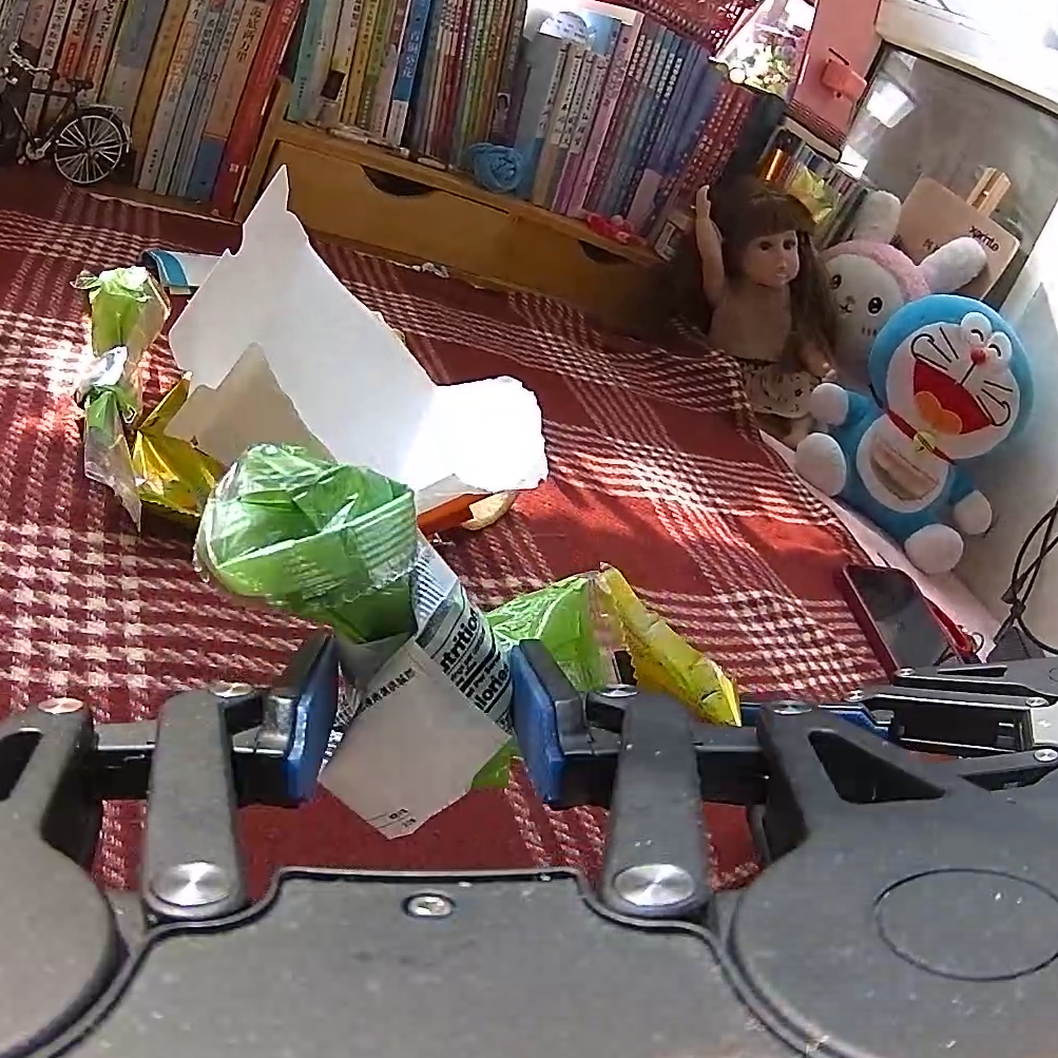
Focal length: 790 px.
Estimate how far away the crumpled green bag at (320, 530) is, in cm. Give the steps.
Physical size ~ 2.6 cm
Endpoints: (289, 611), (346, 464)
Size in pixels = sqrt((346 - 289)**2 + (611 - 464)**2) = 158 px
Distance from the camera = focal length * physical size / size in pixels = 790 * 2.6 / 158 = 13.0 cm
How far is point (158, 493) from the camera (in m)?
0.302
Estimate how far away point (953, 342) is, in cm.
59.1
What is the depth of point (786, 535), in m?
0.550
